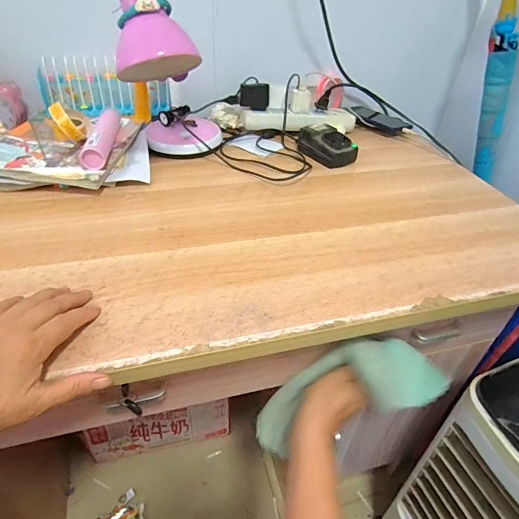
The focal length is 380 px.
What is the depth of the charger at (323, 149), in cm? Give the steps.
Edges: (299, 130), (355, 161)
Physical size ≈ 11.5 cm
Size in the image = √((355 - 299)² + (161 - 130)²) = 64 px
Depth = focal length · physical size / size in the image = 380 · 11.5 / 64 = 68.3 cm
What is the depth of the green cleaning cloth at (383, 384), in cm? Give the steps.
Edges: (257, 440), (443, 371)
Physical size ≈ 24.0 cm
Size in the image = √((443 - 257)² + (440 - 371)²) = 198 px
Depth = focal length · physical size / size in the image = 380 · 24.0 / 198 = 46.1 cm
